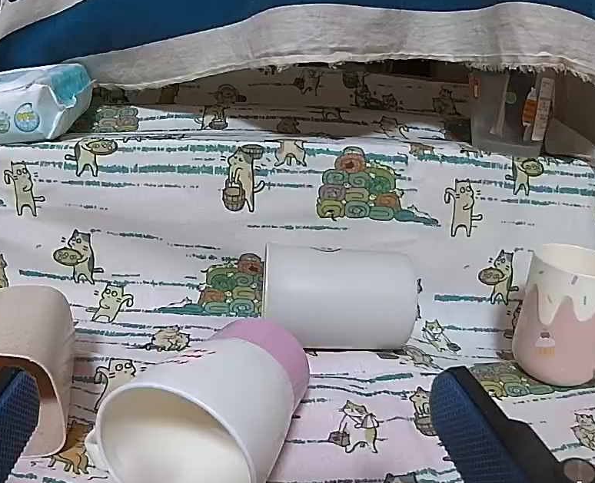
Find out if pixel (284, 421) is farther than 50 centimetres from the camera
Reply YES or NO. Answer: NO
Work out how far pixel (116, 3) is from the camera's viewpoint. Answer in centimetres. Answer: 38.5 centimetres
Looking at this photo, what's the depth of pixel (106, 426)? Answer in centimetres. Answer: 19.2 centimetres
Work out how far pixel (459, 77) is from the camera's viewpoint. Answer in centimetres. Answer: 55.0 centimetres
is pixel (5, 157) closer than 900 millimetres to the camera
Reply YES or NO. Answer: YES
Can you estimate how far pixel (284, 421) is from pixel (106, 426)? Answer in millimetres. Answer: 84 millimetres
